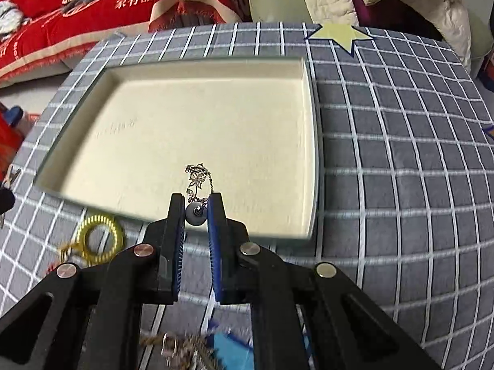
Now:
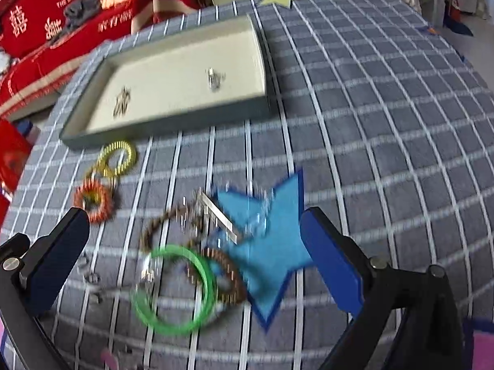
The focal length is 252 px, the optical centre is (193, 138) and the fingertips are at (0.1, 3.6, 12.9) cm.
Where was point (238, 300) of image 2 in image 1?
out of view
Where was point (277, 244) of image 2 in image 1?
out of view
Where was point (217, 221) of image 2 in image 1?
[207, 369]
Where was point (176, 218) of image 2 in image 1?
[162, 347]
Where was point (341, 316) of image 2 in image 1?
out of view
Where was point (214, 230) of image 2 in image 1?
out of view
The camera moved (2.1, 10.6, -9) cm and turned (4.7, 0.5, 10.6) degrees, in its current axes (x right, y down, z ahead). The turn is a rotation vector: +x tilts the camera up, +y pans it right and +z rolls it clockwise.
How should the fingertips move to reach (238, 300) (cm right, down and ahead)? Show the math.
Same point in image 1: out of view, so can't triangulate
Depth by eye ≈ 15.4 cm
Right of the camera ≈ 3.3 cm
Down from the camera ≈ 11.8 cm
From the fingertips = (right, down, depth) - fingertips = (3.3, 11.8, 15.4) - (0.1, 3.6, 12.9) = (3.2, 8.2, 2.5) cm
Between the fingers? no
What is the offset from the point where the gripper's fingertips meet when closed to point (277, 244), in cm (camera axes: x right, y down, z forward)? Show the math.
Same point in image 1: out of view, so can't triangulate
Depth by eye ≈ 17.8 cm
Right of the camera ≈ 6.6 cm
Down from the camera ≈ 8.3 cm
From the fingertips = (right, down, depth) - fingertips = (6.6, 8.3, 17.8) - (0.1, 3.6, 12.9) = (6.5, 4.7, 4.9) cm
Between the fingers? no
